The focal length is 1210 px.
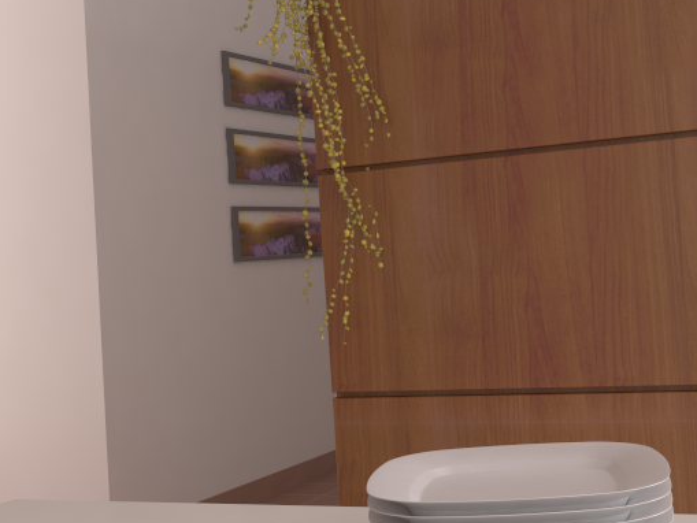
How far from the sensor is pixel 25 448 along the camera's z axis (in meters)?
4.74

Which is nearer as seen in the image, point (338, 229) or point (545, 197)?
point (545, 197)

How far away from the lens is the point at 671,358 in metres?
1.93

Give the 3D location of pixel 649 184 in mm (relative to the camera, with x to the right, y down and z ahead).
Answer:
(484, -124, 1931)

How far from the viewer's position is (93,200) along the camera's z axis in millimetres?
4572

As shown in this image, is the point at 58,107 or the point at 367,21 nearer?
the point at 367,21

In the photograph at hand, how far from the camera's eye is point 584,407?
6.54 feet

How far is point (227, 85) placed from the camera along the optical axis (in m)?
5.42

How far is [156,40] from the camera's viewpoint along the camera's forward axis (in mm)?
4977

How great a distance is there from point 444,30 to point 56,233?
9.45ft

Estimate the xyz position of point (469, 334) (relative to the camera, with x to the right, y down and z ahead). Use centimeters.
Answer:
(21, 12, 208)

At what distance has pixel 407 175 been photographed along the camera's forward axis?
6.96 feet

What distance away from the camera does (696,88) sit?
6.20 feet

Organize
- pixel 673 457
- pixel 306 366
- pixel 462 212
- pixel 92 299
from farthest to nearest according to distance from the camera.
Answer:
pixel 306 366
pixel 92 299
pixel 462 212
pixel 673 457

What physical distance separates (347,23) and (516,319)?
609mm

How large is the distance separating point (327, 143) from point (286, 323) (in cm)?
366

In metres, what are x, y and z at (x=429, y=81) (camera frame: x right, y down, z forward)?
(0.14, -0.31, 2.10)

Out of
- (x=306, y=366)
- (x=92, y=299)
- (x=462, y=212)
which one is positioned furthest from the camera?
(x=306, y=366)

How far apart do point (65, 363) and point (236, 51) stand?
170cm

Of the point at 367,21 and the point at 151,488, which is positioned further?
the point at 151,488

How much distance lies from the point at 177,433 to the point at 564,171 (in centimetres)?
327

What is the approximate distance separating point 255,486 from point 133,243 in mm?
1332

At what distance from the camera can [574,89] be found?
198 cm
